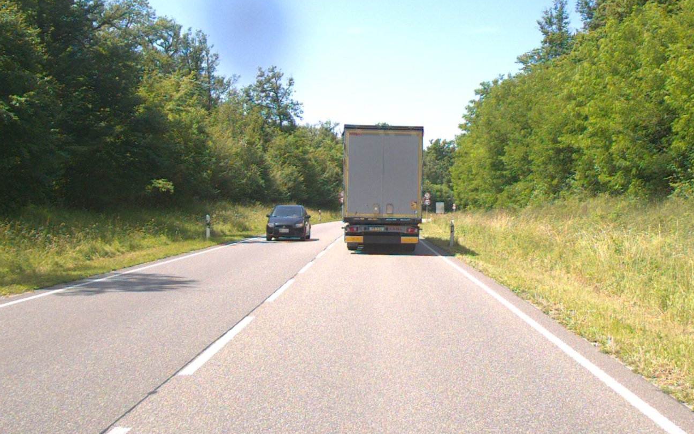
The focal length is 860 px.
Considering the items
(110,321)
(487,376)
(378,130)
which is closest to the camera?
(487,376)

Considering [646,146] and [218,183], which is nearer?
[646,146]

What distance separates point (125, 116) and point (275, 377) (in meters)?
34.5

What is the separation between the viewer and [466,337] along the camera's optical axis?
10.0 metres

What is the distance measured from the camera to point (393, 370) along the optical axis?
810cm

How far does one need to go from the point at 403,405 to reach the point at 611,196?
30775mm

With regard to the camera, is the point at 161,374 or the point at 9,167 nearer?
the point at 161,374

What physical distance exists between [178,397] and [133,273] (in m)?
12.8

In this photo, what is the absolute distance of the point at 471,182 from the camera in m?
74.2

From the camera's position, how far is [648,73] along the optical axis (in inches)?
1057

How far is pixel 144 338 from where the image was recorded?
32.9 feet

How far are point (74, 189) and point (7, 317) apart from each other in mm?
27994

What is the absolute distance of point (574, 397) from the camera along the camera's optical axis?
688 cm

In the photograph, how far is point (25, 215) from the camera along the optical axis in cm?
3199

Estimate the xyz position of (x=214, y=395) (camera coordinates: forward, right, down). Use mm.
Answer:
(7095, -1071, 1374)

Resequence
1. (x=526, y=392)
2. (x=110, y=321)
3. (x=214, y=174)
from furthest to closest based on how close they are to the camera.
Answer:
(x=214, y=174), (x=110, y=321), (x=526, y=392)

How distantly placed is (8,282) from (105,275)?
211 cm

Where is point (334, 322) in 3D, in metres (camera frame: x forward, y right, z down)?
(11.43, -0.16, 1.32)

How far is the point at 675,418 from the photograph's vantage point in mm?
6287

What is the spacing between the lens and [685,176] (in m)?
26.9

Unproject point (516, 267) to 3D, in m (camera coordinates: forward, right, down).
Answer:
(21.57, 4.27, 1.22)

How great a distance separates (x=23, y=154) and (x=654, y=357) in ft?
79.9

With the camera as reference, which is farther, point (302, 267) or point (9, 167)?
point (9, 167)
